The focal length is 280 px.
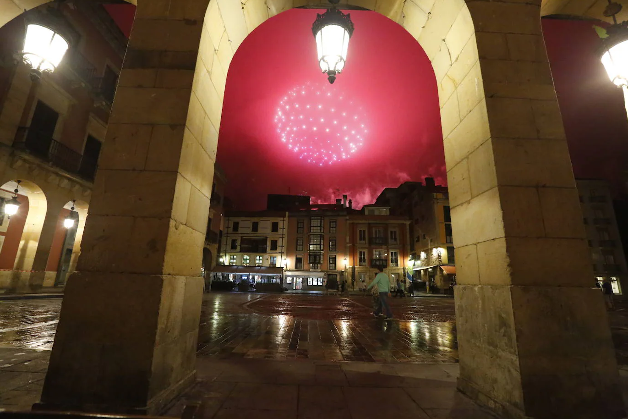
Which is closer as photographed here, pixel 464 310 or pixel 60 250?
pixel 464 310

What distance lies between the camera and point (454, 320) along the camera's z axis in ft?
27.8

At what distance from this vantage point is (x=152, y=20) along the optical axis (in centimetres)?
297

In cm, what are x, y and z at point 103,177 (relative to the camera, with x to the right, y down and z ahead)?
(-186, -28, 248)

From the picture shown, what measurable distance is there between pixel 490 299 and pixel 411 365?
159cm

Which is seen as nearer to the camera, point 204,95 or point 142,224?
point 142,224

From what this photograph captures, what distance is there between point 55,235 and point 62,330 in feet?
57.0

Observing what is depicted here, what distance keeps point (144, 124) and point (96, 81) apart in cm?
1671

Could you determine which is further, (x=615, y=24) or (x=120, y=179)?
(x=615, y=24)

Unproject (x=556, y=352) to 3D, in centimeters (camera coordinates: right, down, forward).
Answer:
(187, 110, 217)

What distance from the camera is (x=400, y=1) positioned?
3.68 meters

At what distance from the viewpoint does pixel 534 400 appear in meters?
2.08

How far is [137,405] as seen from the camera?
206 cm

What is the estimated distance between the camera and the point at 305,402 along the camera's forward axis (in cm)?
232

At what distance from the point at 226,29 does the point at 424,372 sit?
4.67m

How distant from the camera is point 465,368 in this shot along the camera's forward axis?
107 inches

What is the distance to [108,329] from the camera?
7.15 feet

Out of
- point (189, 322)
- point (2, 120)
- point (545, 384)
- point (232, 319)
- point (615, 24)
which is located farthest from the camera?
point (2, 120)

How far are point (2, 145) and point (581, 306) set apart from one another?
16634 mm

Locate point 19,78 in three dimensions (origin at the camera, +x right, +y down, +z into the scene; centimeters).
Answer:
(-1198, -533, 1143)

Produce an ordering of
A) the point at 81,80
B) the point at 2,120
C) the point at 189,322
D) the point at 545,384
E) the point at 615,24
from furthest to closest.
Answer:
the point at 81,80 → the point at 2,120 → the point at 615,24 → the point at 189,322 → the point at 545,384

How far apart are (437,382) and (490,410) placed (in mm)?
622

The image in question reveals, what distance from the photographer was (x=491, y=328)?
2.41 m
